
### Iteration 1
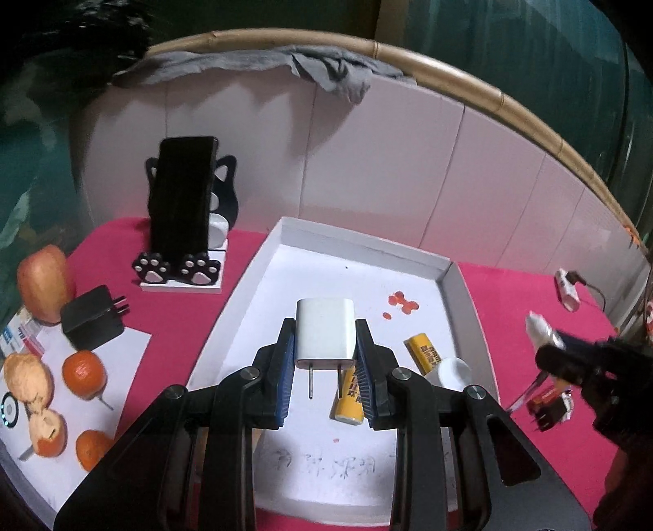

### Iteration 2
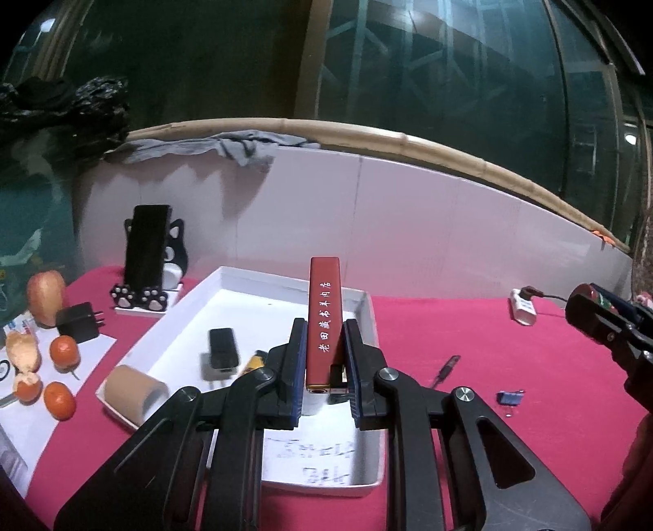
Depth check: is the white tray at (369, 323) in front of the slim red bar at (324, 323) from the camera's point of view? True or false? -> false
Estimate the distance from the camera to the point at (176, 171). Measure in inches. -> about 13.8 inches
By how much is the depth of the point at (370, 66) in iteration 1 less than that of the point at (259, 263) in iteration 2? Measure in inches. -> 7.9 inches
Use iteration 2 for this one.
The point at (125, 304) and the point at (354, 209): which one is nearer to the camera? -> the point at (125, 304)
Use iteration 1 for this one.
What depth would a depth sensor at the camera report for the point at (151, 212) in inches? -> about 8.9 inches
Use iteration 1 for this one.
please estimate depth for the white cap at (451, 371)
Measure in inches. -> about 6.2 inches
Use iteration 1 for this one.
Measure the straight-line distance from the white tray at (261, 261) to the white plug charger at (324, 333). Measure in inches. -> about 7.2 inches
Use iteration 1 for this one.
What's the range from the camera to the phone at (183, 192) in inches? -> about 9.2 inches
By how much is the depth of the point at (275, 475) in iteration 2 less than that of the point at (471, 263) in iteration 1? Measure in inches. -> 9.9 inches
